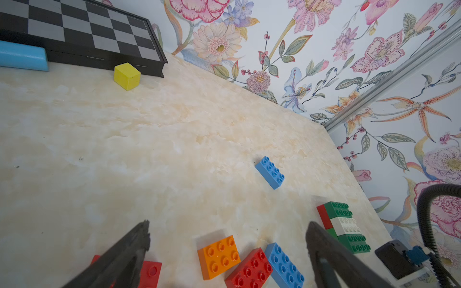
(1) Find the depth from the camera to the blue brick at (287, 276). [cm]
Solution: 23.4 cm
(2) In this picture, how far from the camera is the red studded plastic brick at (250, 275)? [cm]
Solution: 20.9 cm
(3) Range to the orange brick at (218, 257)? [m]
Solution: 0.204 m
